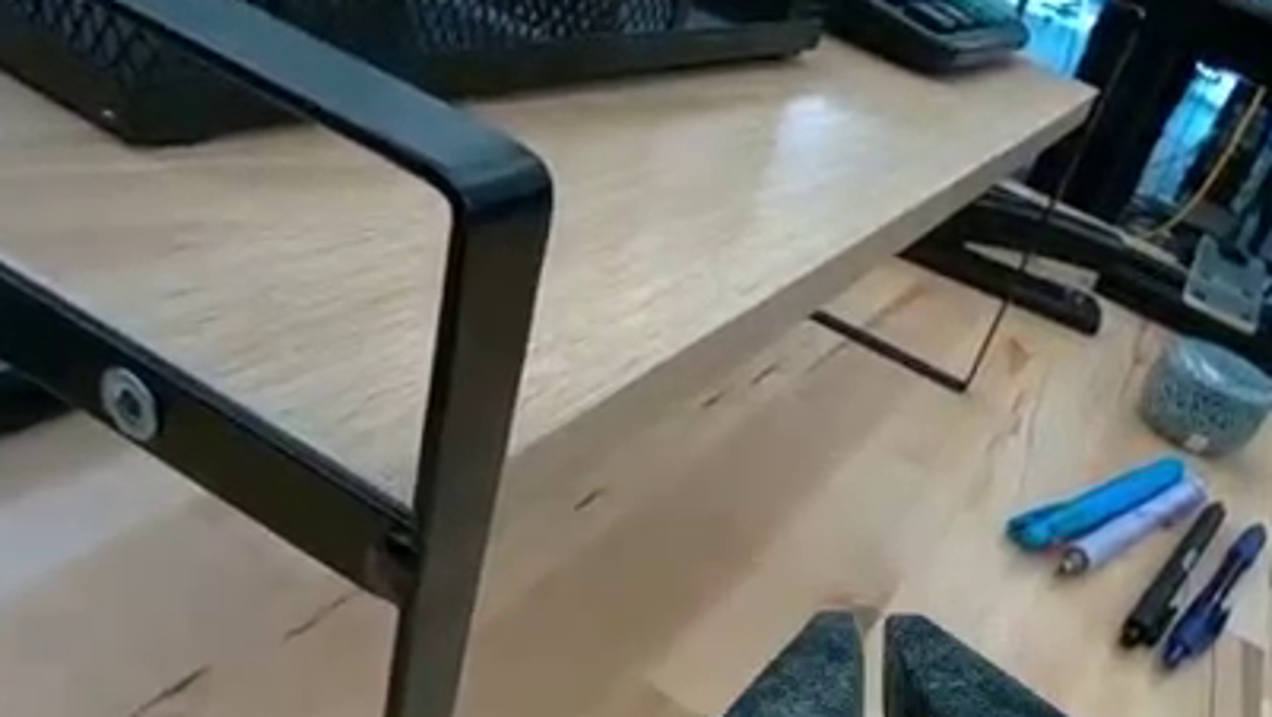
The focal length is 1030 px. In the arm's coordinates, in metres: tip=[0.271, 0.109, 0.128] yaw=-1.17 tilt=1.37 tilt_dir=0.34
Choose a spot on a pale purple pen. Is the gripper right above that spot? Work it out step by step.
Pale purple pen: at (1181, 499)
Going straight down, the gripper lands: below the picture
Offset right in the picture ~ 0.209 m
Offset up in the picture ~ 0.300 m
Picture right, in the arm's axes = (cos(yaw), sin(yaw)) = (cos(-1.17), sin(-1.17)) = (0.390, -0.921)
Picture up, in the arm's axes = (-sin(yaw), cos(yaw)) = (0.921, 0.390)
Move = offset right * picture right + offset up * picture up = 0.209 * (0.390, -0.921) + 0.300 * (0.921, 0.390) = (0.358, -0.075) m
Goal = tip + move = (0.271, 0.109) + (0.358, -0.075) = (0.629, 0.034) m
Length of the move = sqrt(0.358**2 + (-0.075)**2) = 0.366 m
Lined up (within 0.02 m)? 0.366 >= 0.02, so no
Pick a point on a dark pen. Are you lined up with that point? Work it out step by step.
Dark pen: at (1146, 620)
Going straight down, the gripper lands: below the picture
Offset right in the picture ~ 0.164 m
Offset up in the picture ~ 0.207 m
Picture right, in the arm's axes = (cos(yaw), sin(yaw)) = (cos(-1.17), sin(-1.17)) = (0.390, -0.921)
Picture up, in the arm's axes = (-sin(yaw), cos(yaw)) = (0.921, 0.390)
Move = offset right * picture right + offset up * picture up = 0.164 * (0.390, -0.921) + 0.207 * (0.921, 0.390) = (0.255, -0.070) m
Goal = tip + move = (0.271, 0.109) + (0.255, -0.070) = (0.526, 0.039) m
Length of the move = sqrt(0.255**2 + (-0.070)**2) = 0.264 m
Lined up (within 0.02 m)? 0.264 >= 0.02, so no
